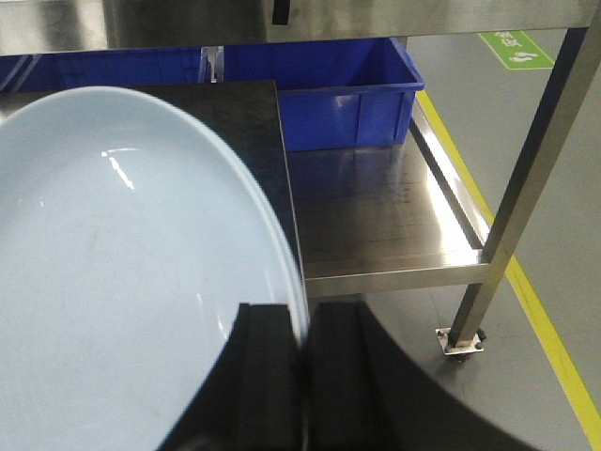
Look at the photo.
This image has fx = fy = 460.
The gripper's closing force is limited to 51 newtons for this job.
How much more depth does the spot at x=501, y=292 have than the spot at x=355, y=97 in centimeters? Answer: approx. 21.8 centimeters
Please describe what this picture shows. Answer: A large white rounded object fills the left foreground in front of a metal rack with shelves, with a blue container behind it and a grey floor marked by a yellow line.
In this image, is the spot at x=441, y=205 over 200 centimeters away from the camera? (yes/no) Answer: no
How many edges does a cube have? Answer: Twelve edges
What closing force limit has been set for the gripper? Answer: The gripper's closing force limit is 51 newtons.
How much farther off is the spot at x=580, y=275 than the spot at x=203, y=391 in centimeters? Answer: approx. 125.4 centimeters
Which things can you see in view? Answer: White rounded object, metal rack, blue container, dark gripper parts, yellow floor line
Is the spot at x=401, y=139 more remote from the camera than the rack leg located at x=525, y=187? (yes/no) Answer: yes
